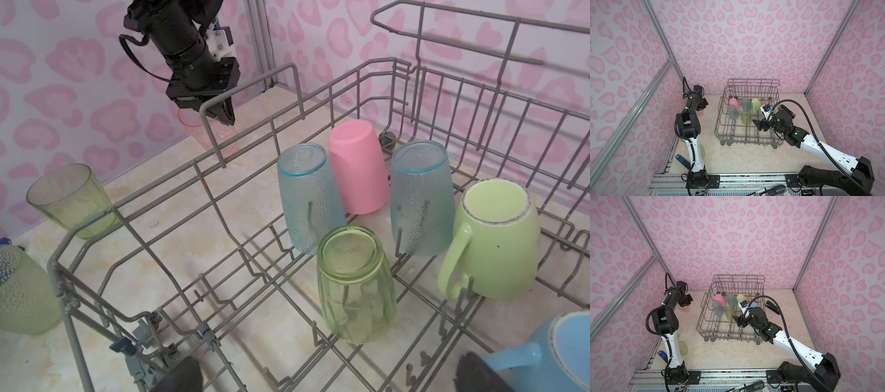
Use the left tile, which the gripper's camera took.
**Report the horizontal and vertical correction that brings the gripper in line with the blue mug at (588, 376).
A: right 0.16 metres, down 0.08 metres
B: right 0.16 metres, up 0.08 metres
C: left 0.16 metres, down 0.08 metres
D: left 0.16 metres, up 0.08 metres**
A

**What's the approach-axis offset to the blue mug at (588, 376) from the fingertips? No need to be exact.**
0.05 metres

